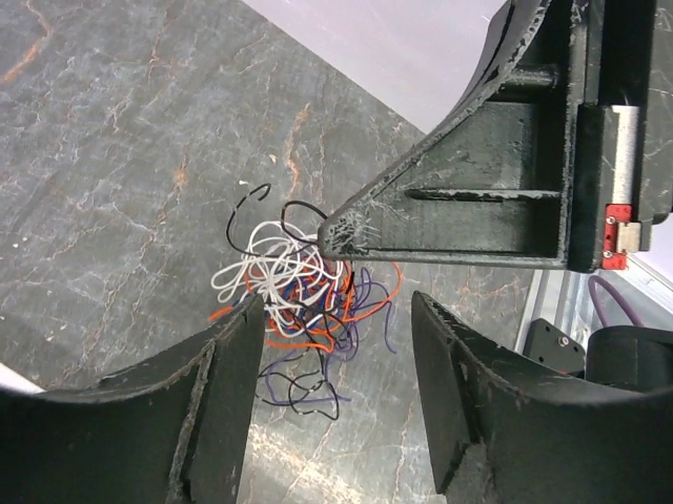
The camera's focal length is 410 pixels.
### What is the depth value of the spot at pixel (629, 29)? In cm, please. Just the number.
11.6

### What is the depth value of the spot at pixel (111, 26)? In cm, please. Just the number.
42.5

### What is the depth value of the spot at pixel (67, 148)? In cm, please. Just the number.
34.8

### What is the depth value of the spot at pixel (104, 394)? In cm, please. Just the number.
6.3

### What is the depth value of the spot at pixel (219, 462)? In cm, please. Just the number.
9.4

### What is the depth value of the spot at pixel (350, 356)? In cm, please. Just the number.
35.9

